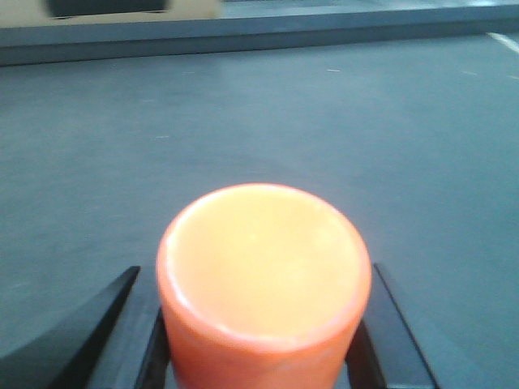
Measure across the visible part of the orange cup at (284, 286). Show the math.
Real size ≈ 4.5 cm
Edges: (158, 286), (371, 286)
Size in pixels = 371 - 158 = 213 px
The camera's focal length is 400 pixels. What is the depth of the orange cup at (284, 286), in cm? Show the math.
Distance = focal length · real size / size in pixels = 400 · 4.5 / 213 = 8.5 cm
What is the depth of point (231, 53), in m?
0.893
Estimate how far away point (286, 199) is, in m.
0.104
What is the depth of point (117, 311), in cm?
9.3
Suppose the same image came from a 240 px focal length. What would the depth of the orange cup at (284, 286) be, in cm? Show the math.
Distance = focal length · real size / size in pixels = 240 · 4.5 / 213 = 5.1 cm
